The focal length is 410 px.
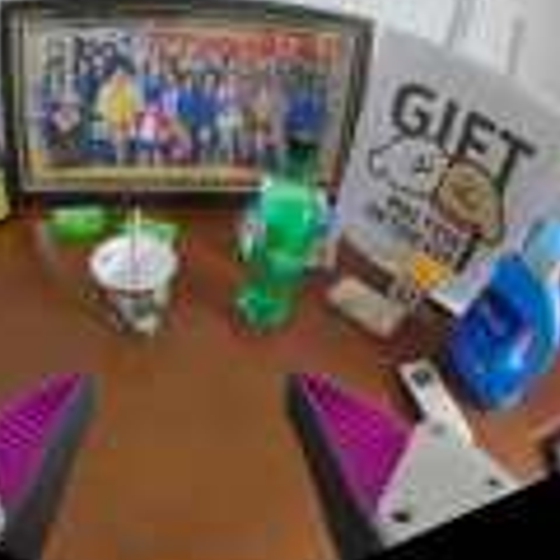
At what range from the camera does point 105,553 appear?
10.95 inches

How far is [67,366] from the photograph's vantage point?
41.1 centimetres

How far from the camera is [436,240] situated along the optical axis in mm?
578

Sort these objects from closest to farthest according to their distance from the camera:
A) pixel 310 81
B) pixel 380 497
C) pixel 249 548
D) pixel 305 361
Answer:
pixel 380 497
pixel 249 548
pixel 305 361
pixel 310 81

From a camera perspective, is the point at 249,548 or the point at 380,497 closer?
the point at 380,497

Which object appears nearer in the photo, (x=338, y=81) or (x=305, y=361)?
(x=305, y=361)

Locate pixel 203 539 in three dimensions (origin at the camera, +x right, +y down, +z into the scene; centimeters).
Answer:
(-5.4, 24.2, 31.5)

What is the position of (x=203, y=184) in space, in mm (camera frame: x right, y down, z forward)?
(-130, -164, 679)

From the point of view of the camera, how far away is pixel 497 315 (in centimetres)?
46.0

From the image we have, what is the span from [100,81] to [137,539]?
2.031ft

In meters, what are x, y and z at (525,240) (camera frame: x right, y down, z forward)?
(0.363, -0.041, 0.512)

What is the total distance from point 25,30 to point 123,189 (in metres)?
0.32

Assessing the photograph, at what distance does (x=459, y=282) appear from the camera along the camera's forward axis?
0.58 meters

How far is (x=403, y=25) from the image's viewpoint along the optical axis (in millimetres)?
663

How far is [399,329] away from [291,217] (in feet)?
0.87

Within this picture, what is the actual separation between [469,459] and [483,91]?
498 mm

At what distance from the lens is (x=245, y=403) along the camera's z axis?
43.6 cm

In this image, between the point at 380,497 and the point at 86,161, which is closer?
the point at 380,497

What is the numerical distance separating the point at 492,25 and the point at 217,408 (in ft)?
3.09

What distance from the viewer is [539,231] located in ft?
1.31

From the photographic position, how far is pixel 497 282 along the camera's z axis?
1.506 ft

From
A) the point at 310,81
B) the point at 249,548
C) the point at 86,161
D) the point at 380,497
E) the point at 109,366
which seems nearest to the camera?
the point at 380,497

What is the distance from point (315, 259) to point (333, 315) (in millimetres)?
100
